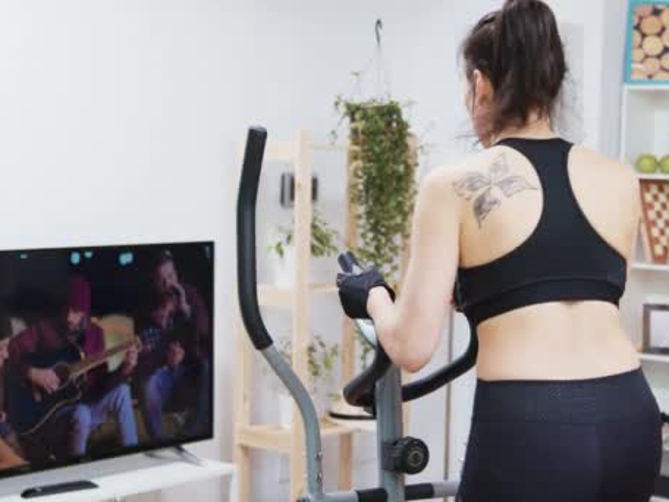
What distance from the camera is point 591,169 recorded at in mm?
1949

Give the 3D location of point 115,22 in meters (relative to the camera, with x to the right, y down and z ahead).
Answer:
(-0.65, -0.68, 3.67)

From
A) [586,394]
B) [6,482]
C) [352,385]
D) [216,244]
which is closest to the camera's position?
[586,394]

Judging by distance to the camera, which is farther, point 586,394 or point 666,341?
point 666,341

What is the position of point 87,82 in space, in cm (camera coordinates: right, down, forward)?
(-72, -49, 360)

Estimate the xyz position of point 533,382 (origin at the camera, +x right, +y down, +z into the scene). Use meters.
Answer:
(0.30, 0.20, 1.87)

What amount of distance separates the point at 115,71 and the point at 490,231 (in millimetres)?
2070

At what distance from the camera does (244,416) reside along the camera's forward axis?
405 centimetres

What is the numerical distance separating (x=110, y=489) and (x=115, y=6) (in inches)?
55.7

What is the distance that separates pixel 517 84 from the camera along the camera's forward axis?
6.39ft

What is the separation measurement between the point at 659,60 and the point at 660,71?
4 centimetres

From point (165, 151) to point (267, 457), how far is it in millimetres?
1132

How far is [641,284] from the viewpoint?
480 cm

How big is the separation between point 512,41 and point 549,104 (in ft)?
0.40

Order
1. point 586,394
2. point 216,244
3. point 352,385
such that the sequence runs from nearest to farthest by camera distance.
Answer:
point 586,394 → point 352,385 → point 216,244

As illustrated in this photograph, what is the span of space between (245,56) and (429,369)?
149 cm

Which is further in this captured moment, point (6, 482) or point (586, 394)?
point (6, 482)

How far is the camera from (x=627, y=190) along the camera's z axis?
199cm

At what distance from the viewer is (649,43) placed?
4.58 meters

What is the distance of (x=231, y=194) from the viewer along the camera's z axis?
4.08 meters

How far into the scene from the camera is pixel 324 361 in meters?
4.14

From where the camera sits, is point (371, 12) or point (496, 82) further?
point (371, 12)

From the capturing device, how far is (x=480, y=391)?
6.36 ft
